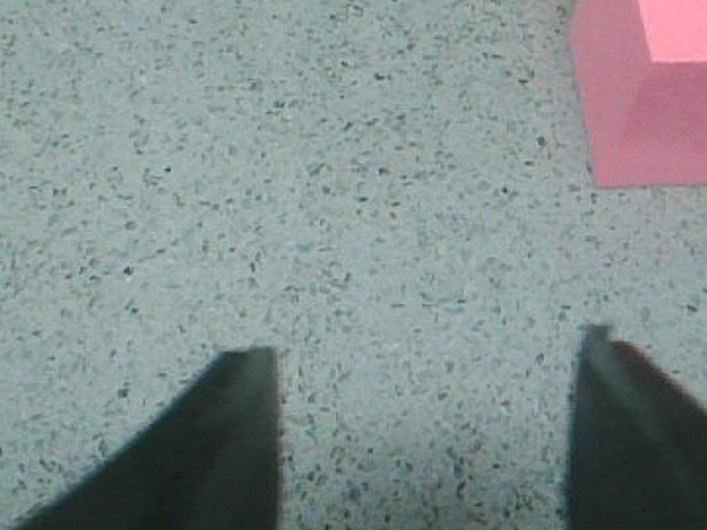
Question: What distance is the surface at (497, 114) from the camera at? (Unit: millimeters) Number only.
Answer: 284

Question: What distance is the surface at (444, 52) from the camera at? (Unit: millimeters) Number only.
Answer: 294

Question: What distance is the surface at (348, 16) from the camera at? (Unit: millimeters) Number only.
Answer: 300

Question: What distance is the surface at (230, 220) from the camera at? (Unit: millimeters) Number only.
Answer: 267

Question: What distance is the surface at (637, 264) from the camera at? (Unit: millimeters) Number only.
Answer: 263

Question: What distance is the surface at (24, 507) from the camera at? (Unit: millimeters) Number only.
Answer: 232

